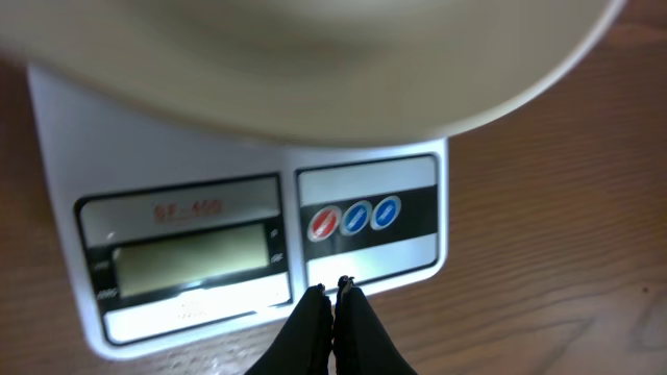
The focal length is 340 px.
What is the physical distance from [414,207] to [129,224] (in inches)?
4.47

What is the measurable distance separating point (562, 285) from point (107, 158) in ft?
0.847

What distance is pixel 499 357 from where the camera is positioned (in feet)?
0.662

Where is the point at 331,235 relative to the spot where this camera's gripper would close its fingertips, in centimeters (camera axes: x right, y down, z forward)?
(-0.1, -1.4, 4.7)

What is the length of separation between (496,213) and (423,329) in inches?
3.11

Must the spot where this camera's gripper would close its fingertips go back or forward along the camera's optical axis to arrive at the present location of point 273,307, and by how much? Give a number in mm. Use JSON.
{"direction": "forward", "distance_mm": 43}

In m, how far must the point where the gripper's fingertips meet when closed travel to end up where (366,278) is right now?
0.058

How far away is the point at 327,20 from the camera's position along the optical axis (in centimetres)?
11.4

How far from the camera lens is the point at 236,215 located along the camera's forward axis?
0.127m

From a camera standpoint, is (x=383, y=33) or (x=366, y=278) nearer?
(x=383, y=33)

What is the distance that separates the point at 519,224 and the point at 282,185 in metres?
0.152

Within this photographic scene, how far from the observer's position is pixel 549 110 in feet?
0.689

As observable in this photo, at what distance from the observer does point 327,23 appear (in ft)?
0.374

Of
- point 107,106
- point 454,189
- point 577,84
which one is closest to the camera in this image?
point 107,106

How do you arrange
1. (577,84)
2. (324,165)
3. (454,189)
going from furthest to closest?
(577,84) > (454,189) > (324,165)

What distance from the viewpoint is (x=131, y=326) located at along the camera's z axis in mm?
119

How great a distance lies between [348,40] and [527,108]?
145mm

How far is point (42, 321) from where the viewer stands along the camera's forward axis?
12.3 centimetres

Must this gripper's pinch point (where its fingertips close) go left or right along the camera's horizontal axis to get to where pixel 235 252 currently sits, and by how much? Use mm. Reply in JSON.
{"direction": "left", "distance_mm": 38}

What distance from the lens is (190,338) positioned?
128 mm

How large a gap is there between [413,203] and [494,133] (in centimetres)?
8.0

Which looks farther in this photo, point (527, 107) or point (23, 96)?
point (527, 107)

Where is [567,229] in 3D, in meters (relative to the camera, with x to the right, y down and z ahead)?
(0.151, 0.027, 0.219)

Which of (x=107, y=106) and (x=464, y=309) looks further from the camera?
(x=464, y=309)

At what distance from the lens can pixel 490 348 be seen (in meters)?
0.199

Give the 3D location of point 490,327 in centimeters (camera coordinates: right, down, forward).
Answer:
(9.1, 8.2, 19.8)

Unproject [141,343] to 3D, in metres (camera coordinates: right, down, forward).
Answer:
(-0.071, 0.056, 0.121)
